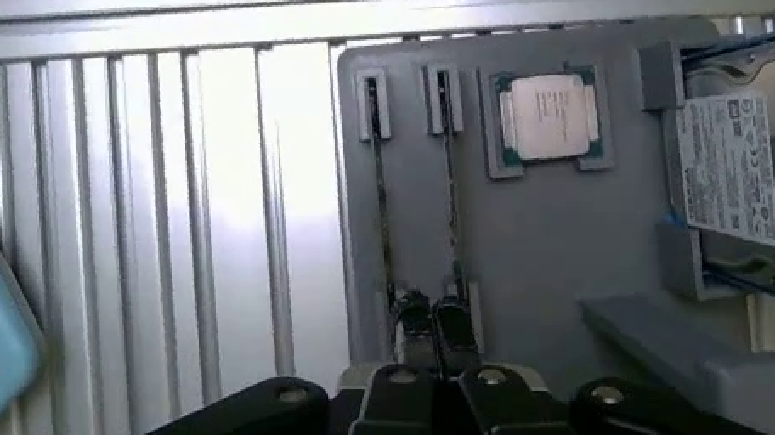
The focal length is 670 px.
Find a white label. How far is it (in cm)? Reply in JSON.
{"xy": [728, 182], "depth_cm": 28.7}
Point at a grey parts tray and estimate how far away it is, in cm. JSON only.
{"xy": [554, 233], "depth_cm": 34.8}
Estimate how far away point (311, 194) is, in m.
0.355
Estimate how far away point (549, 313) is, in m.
0.345
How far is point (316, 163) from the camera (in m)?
0.356
